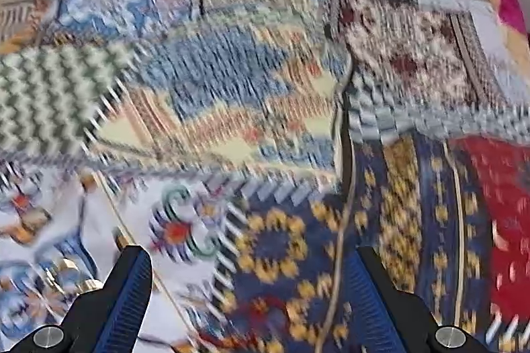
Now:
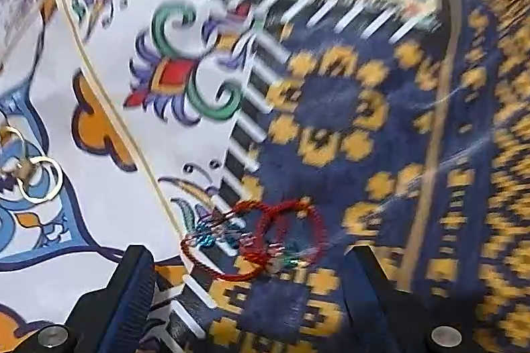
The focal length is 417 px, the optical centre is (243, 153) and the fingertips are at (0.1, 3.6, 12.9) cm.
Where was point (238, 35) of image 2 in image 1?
[215, 205]
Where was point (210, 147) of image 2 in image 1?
[203, 275]
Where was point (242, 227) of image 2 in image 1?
[226, 322]
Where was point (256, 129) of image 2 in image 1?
[230, 263]
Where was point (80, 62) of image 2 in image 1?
[118, 224]
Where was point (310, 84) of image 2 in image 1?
[260, 234]
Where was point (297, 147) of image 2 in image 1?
[255, 271]
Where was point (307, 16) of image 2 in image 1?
[258, 191]
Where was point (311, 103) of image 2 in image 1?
[261, 245]
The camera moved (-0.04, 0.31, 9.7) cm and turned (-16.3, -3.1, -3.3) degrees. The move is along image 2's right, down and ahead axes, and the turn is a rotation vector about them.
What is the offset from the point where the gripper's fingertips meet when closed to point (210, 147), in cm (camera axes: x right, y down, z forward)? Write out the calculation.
Match in image 1: (203, 275)
Lens distortion: too large to triangulate
Depth by eye ≈ 14.1 cm
Right of the camera = (x - centre x) · depth / focal length = (210 - 243) · 14.1 / 417 = -1.1 cm
Down from the camera = (y - centre y) · depth / focal length = (147 - 153) · 14.1 / 417 = -0.2 cm
From the fingertips = (right, down, depth) - fingertips = (-1.1, -0.2, 14.1) - (0.1, 3.6, 12.9) = (-1.2, -3.8, 1.2) cm
Between the fingers? no
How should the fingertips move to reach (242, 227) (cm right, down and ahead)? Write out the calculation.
Match in image 1: (226, 322)
Lens distortion: too large to triangulate
Depth by eye ≈ 13.3 cm
Right of the camera = (x - centre x) · depth / focal length = (242 - 243) · 13.3 / 417 = 0.0 cm
Down from the camera = (y - centre y) · depth / focal length = (227 - 153) · 13.3 / 417 = 2.4 cm
From the fingertips = (right, down, depth) - fingertips = (0.0, 2.4, 13.3) - (0.1, 3.6, 12.9) = (-0.1, -1.2, 0.4) cm
Between the fingers? maybe
